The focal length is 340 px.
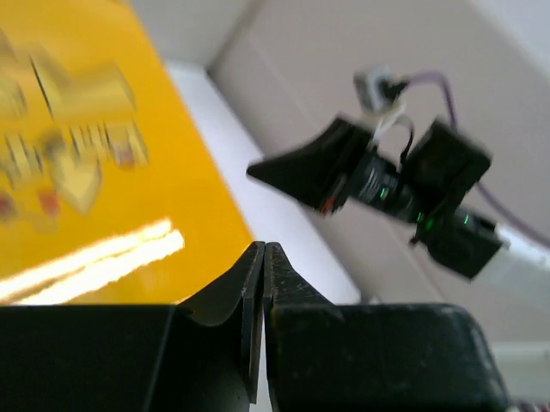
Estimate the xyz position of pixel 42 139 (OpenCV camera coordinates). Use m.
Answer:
(-0.140, -0.043, 0.198)

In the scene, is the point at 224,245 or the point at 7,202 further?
the point at 224,245

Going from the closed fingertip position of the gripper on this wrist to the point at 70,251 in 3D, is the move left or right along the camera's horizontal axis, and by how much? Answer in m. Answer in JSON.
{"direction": "left", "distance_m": 0.103}

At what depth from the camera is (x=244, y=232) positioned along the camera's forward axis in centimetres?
27.4

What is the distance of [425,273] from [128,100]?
698 millimetres

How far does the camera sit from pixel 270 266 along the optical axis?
0.359 feet

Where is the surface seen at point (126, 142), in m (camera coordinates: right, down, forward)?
(-0.108, -0.049, 0.240)

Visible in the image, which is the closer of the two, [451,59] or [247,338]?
[247,338]

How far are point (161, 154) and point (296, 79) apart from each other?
629mm

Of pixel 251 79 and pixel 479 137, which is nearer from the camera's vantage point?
pixel 479 137

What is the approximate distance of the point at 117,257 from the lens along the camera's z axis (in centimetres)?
19.1

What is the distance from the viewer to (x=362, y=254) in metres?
0.813

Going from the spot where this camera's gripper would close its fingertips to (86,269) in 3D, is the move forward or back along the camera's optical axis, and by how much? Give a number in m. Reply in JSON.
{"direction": "forward", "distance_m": 0.027}

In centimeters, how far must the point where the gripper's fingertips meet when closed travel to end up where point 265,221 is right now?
54.7

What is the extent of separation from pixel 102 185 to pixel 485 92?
676 mm

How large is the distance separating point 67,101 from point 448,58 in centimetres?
66.2

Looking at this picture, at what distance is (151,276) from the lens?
19.9 centimetres

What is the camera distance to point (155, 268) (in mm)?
203

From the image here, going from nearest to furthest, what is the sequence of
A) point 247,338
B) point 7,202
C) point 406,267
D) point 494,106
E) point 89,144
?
1. point 247,338
2. point 7,202
3. point 89,144
4. point 494,106
5. point 406,267

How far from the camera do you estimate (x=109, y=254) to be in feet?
0.620

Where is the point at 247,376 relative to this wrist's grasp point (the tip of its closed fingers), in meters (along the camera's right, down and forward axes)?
(-0.002, 0.029, -0.058)

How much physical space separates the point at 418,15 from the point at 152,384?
2.575 feet

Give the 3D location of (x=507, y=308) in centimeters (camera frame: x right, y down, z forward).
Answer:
(47.1, 20.0, 68.1)

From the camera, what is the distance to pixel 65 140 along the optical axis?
0.682 ft

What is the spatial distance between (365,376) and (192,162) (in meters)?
0.265

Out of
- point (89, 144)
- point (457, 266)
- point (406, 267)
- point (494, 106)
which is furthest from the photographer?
point (406, 267)

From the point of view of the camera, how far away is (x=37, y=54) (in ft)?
0.751
